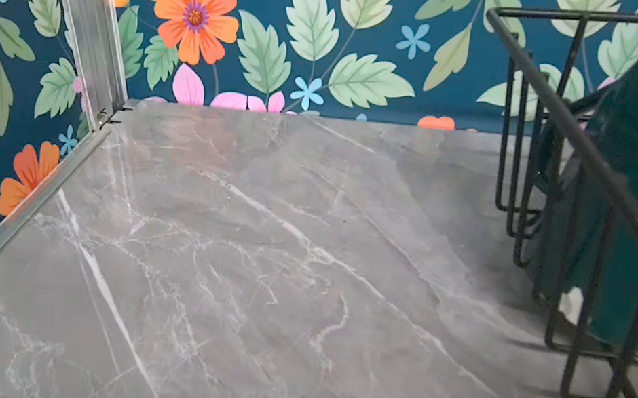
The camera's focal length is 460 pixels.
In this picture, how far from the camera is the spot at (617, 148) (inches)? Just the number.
8.4
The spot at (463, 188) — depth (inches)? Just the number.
14.4
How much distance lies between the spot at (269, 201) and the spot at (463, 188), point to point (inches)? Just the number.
5.6
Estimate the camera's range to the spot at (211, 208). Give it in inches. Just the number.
12.5
